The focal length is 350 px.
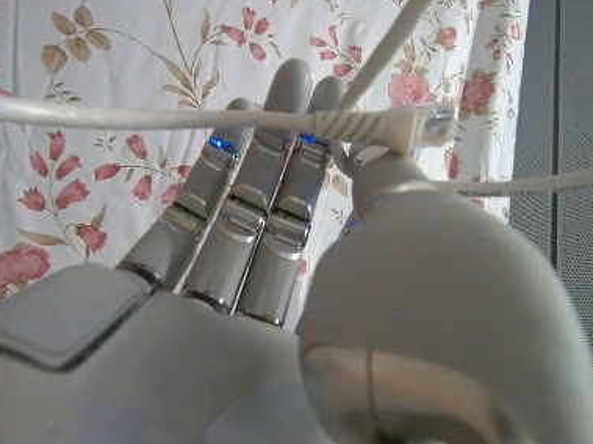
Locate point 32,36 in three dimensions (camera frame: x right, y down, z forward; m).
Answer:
(-0.232, -0.150, 0.287)

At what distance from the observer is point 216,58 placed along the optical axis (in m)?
0.372

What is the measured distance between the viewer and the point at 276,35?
41.5 centimetres

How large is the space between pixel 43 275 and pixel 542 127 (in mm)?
1666

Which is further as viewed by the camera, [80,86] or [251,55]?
[251,55]

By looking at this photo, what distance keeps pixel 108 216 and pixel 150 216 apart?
36 mm

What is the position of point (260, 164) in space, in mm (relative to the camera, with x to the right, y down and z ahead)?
(-13, -18, 117)

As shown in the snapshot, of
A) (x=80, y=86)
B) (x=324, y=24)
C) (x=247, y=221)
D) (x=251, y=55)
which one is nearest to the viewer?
(x=247, y=221)

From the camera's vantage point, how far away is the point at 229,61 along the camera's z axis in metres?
0.379

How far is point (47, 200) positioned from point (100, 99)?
9.9 centimetres

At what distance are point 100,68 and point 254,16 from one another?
0.600 feet

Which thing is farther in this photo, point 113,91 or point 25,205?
point 113,91

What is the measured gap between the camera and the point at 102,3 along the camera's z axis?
321 millimetres

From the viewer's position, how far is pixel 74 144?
0.290 m

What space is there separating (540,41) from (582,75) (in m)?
0.289

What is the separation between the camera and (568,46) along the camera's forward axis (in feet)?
4.911

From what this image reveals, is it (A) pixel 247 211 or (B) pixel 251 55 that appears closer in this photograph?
(A) pixel 247 211

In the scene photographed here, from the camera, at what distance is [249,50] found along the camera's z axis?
0.394m

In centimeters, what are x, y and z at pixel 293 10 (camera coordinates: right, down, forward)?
(-0.6, -23.8, 43.4)

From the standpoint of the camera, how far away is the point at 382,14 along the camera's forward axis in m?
0.506

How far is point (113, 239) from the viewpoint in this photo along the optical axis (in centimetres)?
29.4

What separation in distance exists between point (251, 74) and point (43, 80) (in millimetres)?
202

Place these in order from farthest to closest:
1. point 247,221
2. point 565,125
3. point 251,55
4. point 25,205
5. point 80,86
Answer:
1. point 565,125
2. point 251,55
3. point 80,86
4. point 25,205
5. point 247,221
